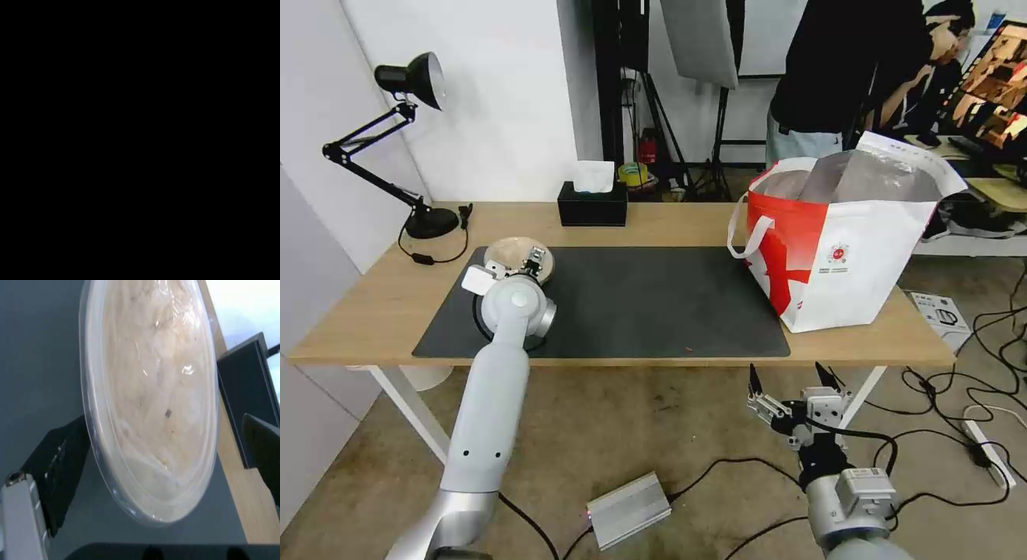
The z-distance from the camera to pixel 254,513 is 39.3 cm.
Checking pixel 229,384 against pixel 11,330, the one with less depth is pixel 11,330.
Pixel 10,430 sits 12.2 cm from the camera.
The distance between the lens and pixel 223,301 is 49.5 cm.
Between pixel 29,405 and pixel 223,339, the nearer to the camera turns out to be pixel 29,405.
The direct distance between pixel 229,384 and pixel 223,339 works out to 17.8 cm.
